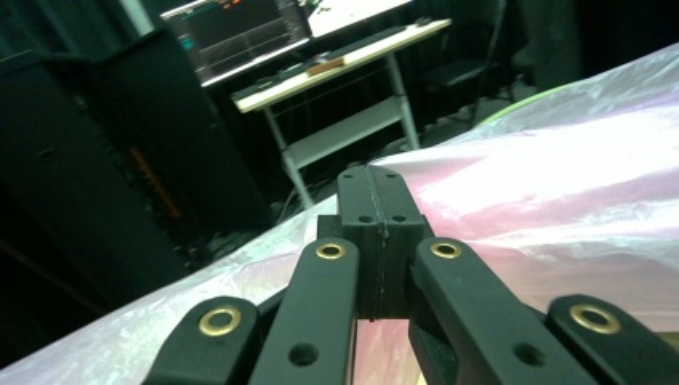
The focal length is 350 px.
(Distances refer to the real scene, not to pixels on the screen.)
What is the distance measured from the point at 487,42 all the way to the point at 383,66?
1.857 ft

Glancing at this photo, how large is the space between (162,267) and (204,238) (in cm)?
61.2

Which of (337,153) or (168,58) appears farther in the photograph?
(337,153)

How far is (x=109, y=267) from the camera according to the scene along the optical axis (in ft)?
4.02

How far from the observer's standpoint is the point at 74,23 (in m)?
1.54

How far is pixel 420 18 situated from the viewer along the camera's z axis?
1.96m

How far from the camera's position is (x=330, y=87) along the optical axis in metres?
1.99

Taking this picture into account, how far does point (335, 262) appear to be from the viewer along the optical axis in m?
0.07

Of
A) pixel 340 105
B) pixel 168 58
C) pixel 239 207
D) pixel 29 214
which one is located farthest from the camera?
pixel 340 105

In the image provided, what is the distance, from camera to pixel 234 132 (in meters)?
1.81

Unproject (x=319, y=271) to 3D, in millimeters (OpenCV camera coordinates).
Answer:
(-4, 16, 69)

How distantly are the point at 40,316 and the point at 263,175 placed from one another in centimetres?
116.5

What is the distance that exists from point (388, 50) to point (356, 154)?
0.88 meters

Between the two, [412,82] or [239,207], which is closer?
[239,207]

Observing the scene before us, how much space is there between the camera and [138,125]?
1656 mm

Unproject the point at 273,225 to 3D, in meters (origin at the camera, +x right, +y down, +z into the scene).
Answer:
(-0.332, 0.163, 1.751)

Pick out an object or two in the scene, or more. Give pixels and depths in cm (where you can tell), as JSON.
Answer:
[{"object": "monitor", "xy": [241, 31], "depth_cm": 167.3}, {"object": "pink film", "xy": [543, 185]}]

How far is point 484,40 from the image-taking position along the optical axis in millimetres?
1859
